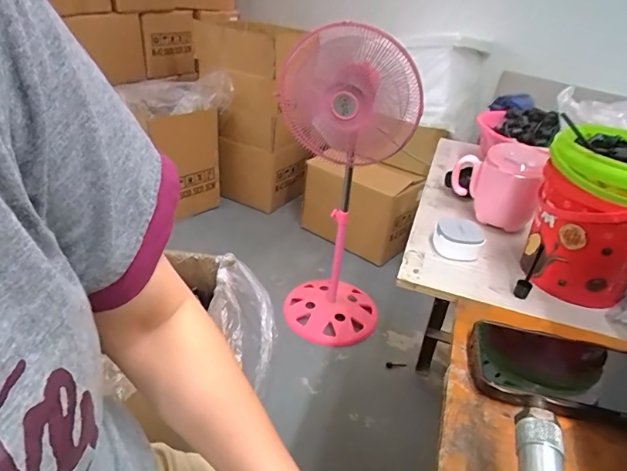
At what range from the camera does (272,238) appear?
184.5 centimetres

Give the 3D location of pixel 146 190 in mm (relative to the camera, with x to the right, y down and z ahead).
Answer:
(-99, -27, 263)

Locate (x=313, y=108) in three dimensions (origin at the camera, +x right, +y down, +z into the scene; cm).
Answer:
(0.0, -30.3, 105.7)

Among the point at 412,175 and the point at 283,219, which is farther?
the point at 283,219

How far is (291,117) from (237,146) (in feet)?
2.716

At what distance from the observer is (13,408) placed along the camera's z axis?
161mm

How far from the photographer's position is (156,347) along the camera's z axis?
0.996ft

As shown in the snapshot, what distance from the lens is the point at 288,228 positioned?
1877mm

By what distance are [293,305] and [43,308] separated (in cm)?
128.2

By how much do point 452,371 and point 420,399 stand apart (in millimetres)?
856

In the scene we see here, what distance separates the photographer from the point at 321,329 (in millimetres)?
1372

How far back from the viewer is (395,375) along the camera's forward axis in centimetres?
124.0

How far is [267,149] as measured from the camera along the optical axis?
1.809 m

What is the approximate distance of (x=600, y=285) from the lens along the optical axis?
0.438 m

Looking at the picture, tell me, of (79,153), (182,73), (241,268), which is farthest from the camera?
(182,73)

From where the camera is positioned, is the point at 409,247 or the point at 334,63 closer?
the point at 409,247

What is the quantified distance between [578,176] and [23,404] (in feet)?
1.457

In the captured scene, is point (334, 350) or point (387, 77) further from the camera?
point (334, 350)

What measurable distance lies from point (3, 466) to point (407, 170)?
63.03 inches

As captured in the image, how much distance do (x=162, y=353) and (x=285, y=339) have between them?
1.062 meters

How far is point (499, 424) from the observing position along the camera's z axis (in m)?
0.327

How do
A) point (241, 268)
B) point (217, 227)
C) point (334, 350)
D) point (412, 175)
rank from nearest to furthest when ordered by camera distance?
point (241, 268), point (334, 350), point (412, 175), point (217, 227)

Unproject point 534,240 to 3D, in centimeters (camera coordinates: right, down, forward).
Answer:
(23.8, 0.5, 47.6)
